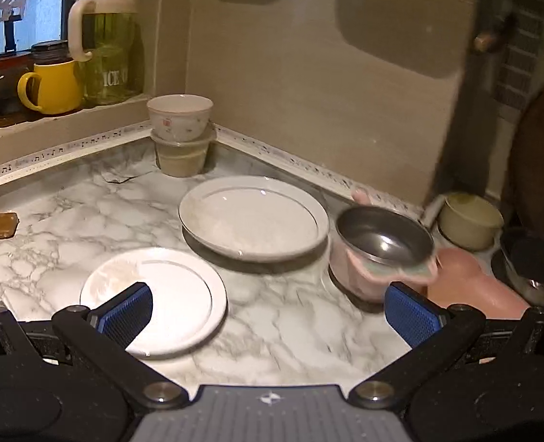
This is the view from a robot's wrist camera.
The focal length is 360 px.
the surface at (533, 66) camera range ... 47.7 centimetres
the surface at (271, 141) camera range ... 59.6 centimetres
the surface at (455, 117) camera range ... 43.9 centimetres
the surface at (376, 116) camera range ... 46.7 centimetres
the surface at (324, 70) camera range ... 48.5 centimetres
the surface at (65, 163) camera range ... 50.9 centimetres
